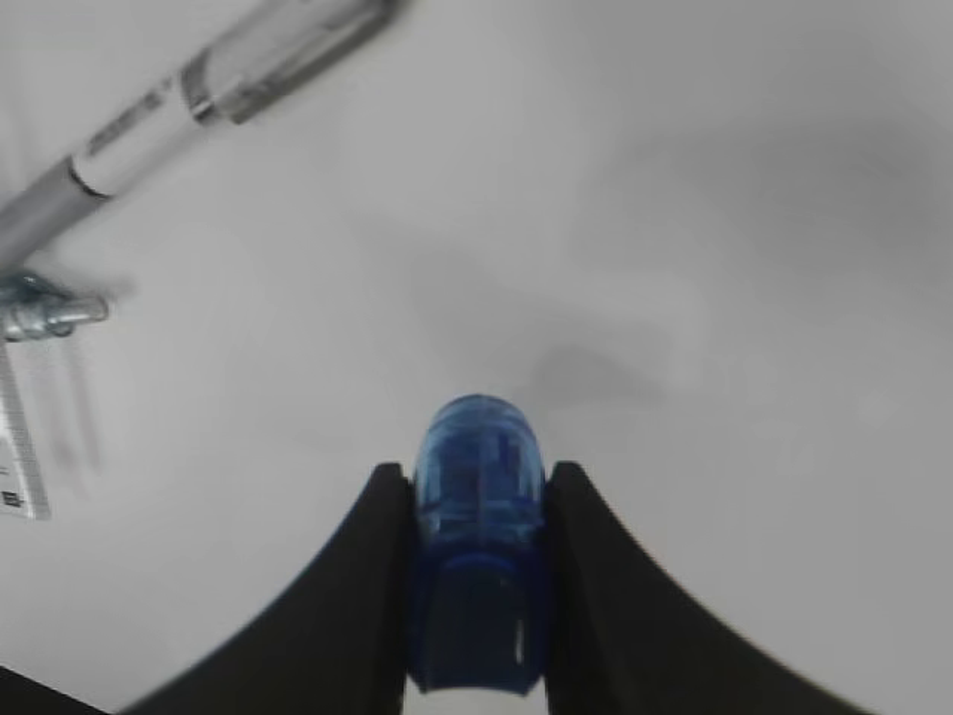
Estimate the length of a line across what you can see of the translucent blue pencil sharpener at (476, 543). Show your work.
True size ≈ 1.5 cm
Opposite edges: (420, 542), (540, 546)
Size in pixels = √((540 − 420)² + (546 − 542)²) = 120 px
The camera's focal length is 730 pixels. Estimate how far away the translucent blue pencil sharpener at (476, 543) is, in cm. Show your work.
Distance = focal length × true size ÷ size in pixels = 730 × 1.5 ÷ 120 = 9.1 cm
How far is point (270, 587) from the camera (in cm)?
21.8
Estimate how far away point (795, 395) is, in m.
0.162
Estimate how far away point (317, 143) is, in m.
0.155
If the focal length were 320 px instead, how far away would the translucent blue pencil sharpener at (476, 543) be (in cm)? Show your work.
Distance = focal length × true size ÷ size in pixels = 320 × 1.5 ÷ 120 = 4.0 cm
